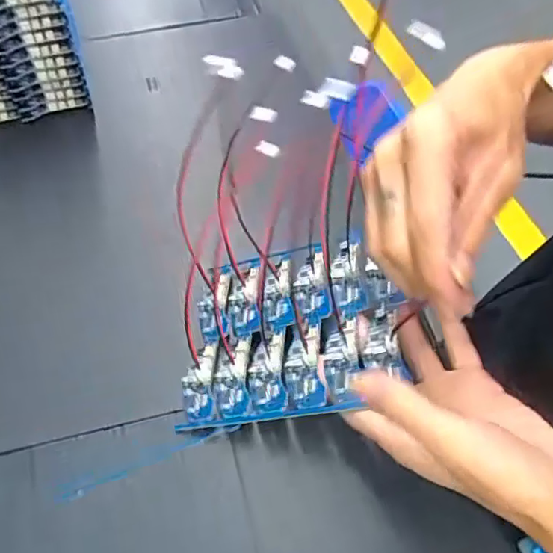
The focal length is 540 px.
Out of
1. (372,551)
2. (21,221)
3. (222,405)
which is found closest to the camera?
(372,551)

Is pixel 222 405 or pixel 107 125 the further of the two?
pixel 107 125

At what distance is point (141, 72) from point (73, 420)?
0.37m

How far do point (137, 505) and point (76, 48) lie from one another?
421mm

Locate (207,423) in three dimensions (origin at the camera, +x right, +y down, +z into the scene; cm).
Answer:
(-4.5, 9.8, 34.7)

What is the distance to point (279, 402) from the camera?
331 mm

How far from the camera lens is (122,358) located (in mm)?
490

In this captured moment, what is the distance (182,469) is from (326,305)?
143mm

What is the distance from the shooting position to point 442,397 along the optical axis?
31.1cm

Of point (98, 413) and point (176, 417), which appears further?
point (98, 413)

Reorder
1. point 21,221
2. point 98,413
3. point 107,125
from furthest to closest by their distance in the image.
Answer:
point 107,125 → point 21,221 → point 98,413

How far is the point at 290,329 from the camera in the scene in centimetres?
36.6

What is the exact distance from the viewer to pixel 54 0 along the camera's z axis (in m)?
0.51

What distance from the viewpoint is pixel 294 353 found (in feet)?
1.15

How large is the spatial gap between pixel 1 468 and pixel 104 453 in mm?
62

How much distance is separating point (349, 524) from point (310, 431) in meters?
0.06

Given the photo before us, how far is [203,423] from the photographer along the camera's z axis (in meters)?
0.35

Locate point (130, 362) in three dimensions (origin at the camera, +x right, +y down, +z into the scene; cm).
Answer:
(-13.2, 8.1, 49.0)

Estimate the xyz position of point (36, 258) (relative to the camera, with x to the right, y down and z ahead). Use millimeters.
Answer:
(-211, -11, 494)

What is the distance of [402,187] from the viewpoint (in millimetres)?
259

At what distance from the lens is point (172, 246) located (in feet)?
1.76

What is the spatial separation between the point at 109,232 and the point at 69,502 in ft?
0.88

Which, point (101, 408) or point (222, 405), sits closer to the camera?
point (222, 405)
